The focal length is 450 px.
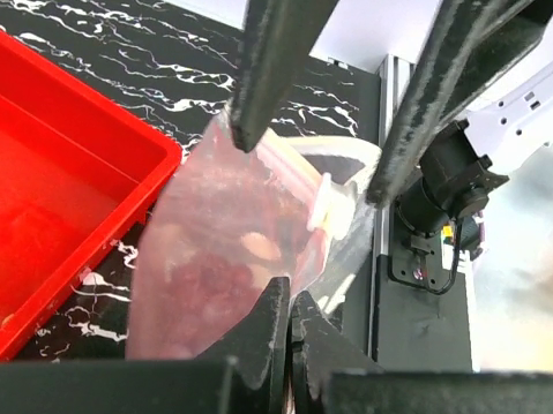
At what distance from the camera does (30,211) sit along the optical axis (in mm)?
439

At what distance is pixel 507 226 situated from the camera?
62.9 cm

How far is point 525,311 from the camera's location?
0.557m

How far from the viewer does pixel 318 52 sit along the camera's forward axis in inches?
28.56

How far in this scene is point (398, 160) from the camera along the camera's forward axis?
0.096 metres

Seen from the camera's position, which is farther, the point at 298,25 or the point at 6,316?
the point at 6,316

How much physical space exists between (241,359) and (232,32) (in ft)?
2.130

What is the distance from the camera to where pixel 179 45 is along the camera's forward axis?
0.621 meters

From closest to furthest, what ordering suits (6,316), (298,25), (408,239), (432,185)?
(298,25), (6,316), (432,185), (408,239)

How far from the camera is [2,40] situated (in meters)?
0.440

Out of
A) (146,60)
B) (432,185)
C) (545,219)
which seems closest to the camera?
(432,185)

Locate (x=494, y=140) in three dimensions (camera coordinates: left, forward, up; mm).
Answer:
(-213, 433, 66)

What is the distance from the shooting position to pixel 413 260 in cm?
53.4

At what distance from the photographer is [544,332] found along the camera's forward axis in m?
0.549

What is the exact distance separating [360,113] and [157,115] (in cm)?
28.8

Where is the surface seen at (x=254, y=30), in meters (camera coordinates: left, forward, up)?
(0.005, 0.102, 0.039)

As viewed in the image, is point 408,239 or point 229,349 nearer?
point 229,349

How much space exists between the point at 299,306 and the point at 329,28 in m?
0.676

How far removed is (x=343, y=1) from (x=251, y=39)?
64.5cm

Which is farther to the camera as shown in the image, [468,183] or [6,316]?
[468,183]

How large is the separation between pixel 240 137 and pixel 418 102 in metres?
0.042

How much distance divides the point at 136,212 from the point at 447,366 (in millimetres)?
364

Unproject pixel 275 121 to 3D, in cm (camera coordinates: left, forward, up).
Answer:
(0.1, 60.0, 11.2)
